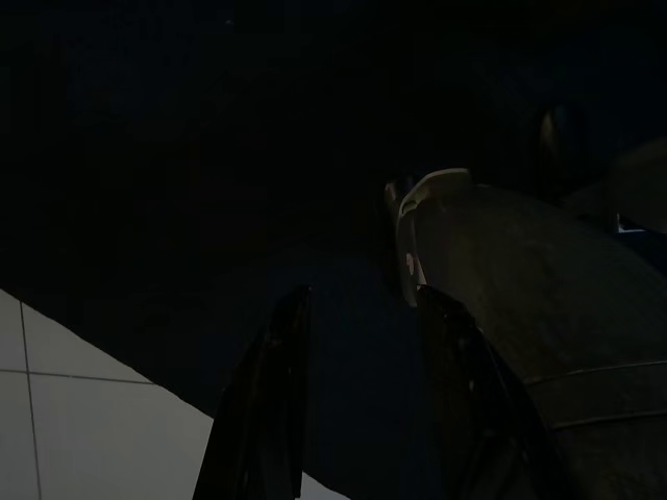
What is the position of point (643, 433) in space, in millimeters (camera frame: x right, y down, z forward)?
(68, 40, 91)

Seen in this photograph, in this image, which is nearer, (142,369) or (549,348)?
(549,348)

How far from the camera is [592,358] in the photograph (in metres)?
0.103

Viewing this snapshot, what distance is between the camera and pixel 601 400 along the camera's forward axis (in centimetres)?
9.7

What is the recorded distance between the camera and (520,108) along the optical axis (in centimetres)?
53.5

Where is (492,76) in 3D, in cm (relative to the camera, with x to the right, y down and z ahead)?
(20.3, -22.2, 52.8)

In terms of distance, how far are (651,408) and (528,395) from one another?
44 millimetres

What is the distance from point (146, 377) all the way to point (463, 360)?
2.048ft

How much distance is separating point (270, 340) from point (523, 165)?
551 millimetres

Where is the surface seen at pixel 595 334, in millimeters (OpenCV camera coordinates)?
(68, 22, 107)

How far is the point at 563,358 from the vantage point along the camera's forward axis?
0.345ft

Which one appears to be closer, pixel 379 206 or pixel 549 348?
pixel 549 348

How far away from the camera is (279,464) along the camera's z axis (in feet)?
0.255

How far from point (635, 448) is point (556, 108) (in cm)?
54.3

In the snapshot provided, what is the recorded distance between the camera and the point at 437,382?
3.69 inches

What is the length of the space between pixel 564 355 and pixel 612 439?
21 mm

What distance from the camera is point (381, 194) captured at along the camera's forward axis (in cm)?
53.8

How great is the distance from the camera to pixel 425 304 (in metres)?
0.103

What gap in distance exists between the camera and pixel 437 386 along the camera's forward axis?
0.308 ft
